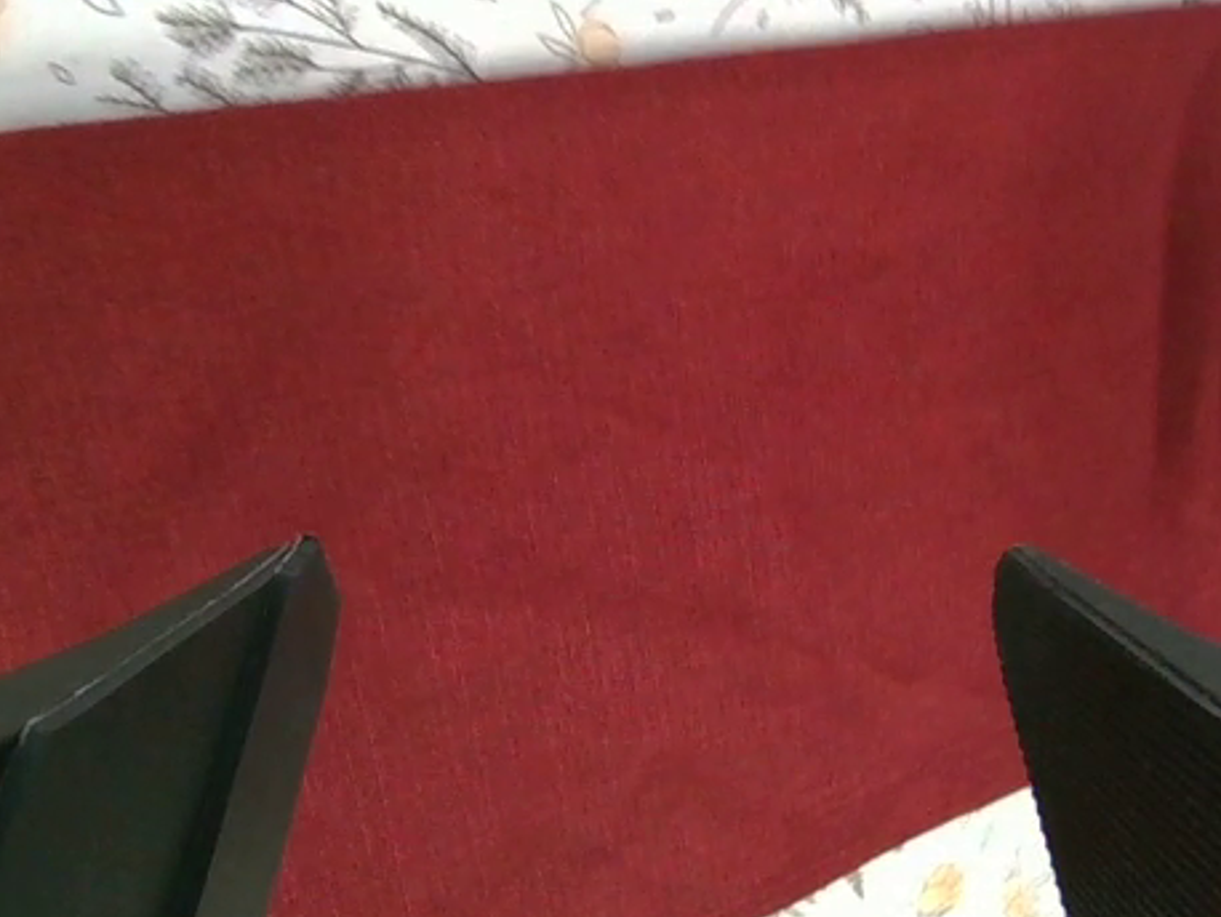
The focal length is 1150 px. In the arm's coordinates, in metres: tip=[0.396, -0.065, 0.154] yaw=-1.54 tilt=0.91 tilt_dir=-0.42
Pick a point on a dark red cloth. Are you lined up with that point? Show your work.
Dark red cloth: at (670, 347)
Where the gripper would land if lowered straight down: (376, 452)
Error right in the picture ≈ 0.078 m
Error up in the picture ≈ 0.024 m
Picture right, in the arm's axes = (cos(yaw), sin(yaw)) = (cos(-1.54), sin(-1.54)) = (0.031, -1.000)
Picture up, in the arm's axes = (-sin(yaw), cos(yaw)) = (1.000, 0.031)
Move = error right × picture right + error up × picture up = 0.078 × (0.031, -1.000) + 0.024 × (1.000, 0.031) = (0.026, -0.077) m
Goal = tip + move = (0.396, -0.065) + (0.026, -0.077) = (0.422, -0.142) m
Length of the move = √(0.026² + (-0.077)²) = 0.081 m
Lined up (within 0.02 m)? 0.081 ≥ 0.02, so no
